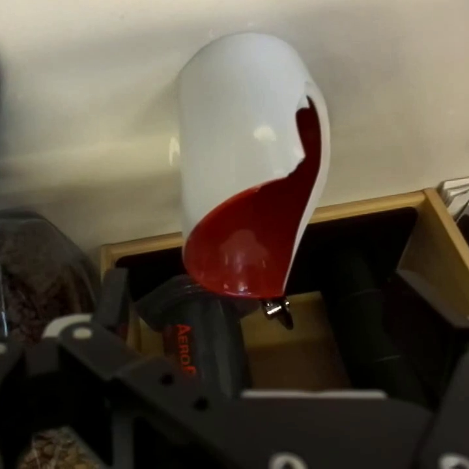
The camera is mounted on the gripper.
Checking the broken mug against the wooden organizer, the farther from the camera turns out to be the wooden organizer.
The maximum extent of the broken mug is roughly 13.2 cm.
